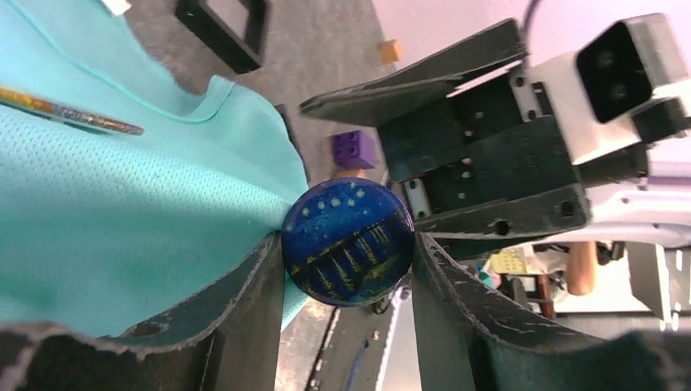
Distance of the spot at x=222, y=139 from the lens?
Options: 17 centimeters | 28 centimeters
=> 28 centimeters
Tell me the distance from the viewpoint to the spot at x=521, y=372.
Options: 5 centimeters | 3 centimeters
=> 5 centimeters
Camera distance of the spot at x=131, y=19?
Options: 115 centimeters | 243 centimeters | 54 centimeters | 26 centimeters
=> 26 centimeters
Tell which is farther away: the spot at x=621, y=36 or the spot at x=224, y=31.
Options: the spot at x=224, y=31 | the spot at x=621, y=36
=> the spot at x=224, y=31
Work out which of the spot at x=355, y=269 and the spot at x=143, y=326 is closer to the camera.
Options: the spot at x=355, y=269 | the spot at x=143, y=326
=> the spot at x=143, y=326
